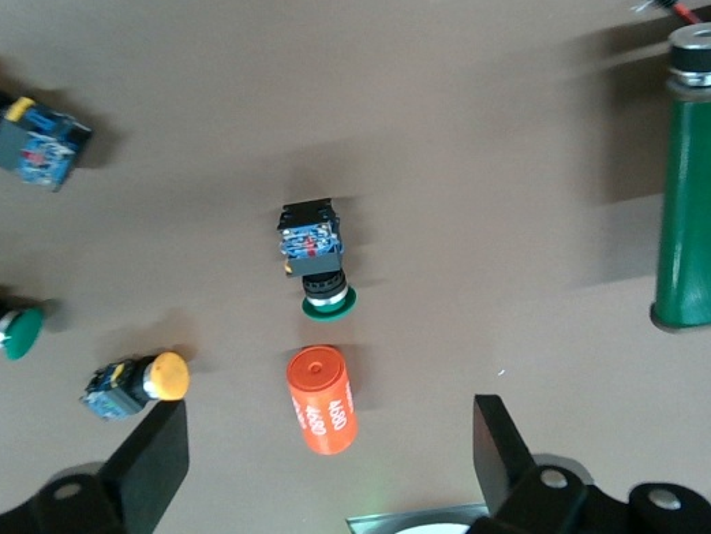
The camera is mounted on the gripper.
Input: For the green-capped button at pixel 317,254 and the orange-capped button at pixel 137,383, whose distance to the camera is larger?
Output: The orange-capped button
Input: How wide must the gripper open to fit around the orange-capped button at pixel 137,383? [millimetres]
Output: 40mm
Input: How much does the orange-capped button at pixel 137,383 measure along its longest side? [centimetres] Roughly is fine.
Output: 8cm
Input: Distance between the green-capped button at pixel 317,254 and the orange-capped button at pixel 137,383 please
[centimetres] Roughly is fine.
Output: 20cm
